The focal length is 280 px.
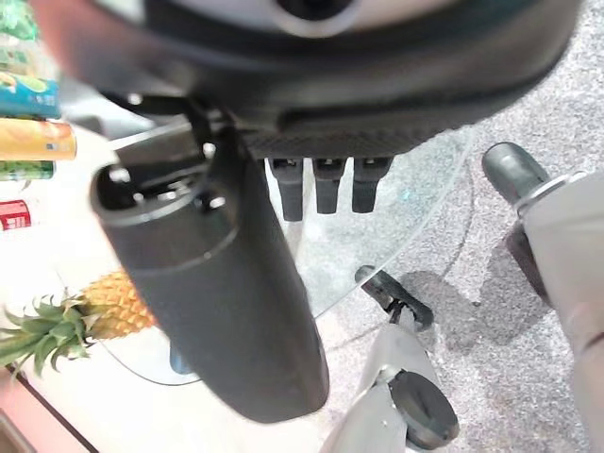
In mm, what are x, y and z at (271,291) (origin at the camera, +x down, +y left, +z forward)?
(13, 7, 66)

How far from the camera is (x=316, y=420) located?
0.82 m

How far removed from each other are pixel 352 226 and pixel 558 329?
0.43 m

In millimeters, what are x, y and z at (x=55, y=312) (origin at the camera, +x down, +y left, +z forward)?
(90, 285, 330)

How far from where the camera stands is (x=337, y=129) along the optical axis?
6.4cm

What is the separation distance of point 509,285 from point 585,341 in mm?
471

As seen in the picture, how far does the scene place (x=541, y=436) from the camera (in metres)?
0.55

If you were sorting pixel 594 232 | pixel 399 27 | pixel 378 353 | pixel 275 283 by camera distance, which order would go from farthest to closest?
pixel 378 353 > pixel 594 232 > pixel 275 283 > pixel 399 27

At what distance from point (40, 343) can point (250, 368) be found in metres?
0.38

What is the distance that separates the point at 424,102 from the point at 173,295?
0.06 meters

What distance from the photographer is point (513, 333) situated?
0.55 m

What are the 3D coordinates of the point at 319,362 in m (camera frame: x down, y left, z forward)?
(0.039, -0.006, 0.087)

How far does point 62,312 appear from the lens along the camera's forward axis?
334mm

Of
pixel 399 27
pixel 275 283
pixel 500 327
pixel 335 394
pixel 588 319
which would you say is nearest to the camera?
pixel 399 27

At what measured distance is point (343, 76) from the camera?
0.165 feet

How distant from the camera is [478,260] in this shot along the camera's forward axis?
55.7 cm

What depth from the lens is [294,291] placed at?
0.246ft

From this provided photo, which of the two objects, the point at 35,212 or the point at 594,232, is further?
the point at 35,212

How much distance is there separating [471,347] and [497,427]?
176mm

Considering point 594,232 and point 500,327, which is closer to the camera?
point 594,232

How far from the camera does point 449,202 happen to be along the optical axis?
56.6 cm

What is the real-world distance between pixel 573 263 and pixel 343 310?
564mm

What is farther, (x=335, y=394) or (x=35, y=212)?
(x=335, y=394)
